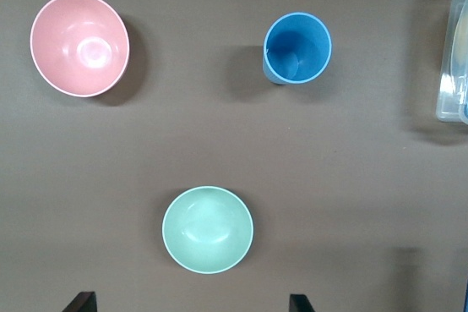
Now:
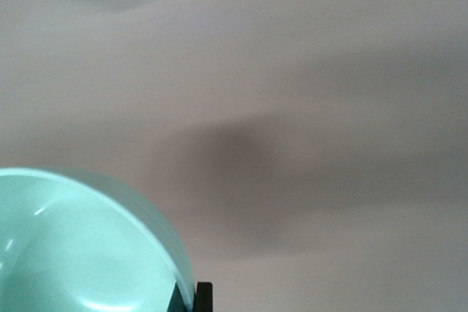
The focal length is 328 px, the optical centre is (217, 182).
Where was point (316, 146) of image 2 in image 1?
[156, 194]
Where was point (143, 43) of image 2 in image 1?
[75, 124]
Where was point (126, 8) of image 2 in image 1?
[70, 106]
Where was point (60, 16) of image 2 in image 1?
[34, 101]
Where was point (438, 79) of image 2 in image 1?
[215, 171]
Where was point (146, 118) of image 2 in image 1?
[67, 162]
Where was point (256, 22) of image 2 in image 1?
[133, 127]
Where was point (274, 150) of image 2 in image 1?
[134, 193]
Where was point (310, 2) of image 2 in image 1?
[159, 124]
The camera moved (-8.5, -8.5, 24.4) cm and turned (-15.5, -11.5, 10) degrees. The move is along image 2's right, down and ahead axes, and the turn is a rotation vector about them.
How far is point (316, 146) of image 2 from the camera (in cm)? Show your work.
Match in image 1: (156, 194)
Lens distortion: small
Without the rotation = (156, 194) rotated by (15.5, 11.5, -10) degrees = (217, 109)
Parallax in x = 217 - 316 = -99 px
Pixels from centre = 217 - 217 = 0 px
Depth = (focal length · move right - pixels from centre · move ahead) / parallax = (328 · (-8.5) - 0 · 24.4) / (-99) = (-2788 - 0) / (-99) = -2788 / (-99) = 28.2 cm
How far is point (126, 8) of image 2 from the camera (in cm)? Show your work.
Match in image 1: (70, 106)
Lens distortion: small
Without the rotation = (70, 106) rotated by (15.5, 11.5, -10) degrees = (115, 37)
Parallax in y = 37 - 8 = 29 px
Pixels from centre = 37 - 182 = -145 px
Depth = (focal length · move down - pixels from centre · move ahead) / parallax = (328 · (-8.5) - (-145) · 24.4) / 29 = (-2788 - (-3538)) / 29 = 750 / 29 = 25.9 cm
